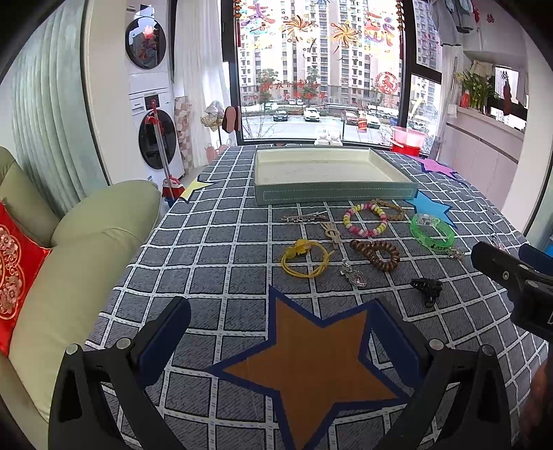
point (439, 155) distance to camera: 1702 mm
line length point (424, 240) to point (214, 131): 2069 mm
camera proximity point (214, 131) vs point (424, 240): point (424, 240)
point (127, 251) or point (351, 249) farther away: point (127, 251)
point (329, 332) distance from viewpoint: 165 mm
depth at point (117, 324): 161 mm
